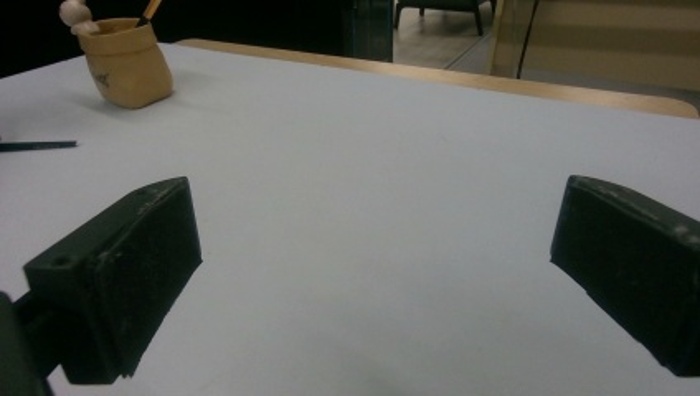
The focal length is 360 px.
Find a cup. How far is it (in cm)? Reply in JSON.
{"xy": [127, 63], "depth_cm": 36.4}
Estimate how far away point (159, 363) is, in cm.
16.0
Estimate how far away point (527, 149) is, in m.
0.28
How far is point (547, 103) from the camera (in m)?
0.34
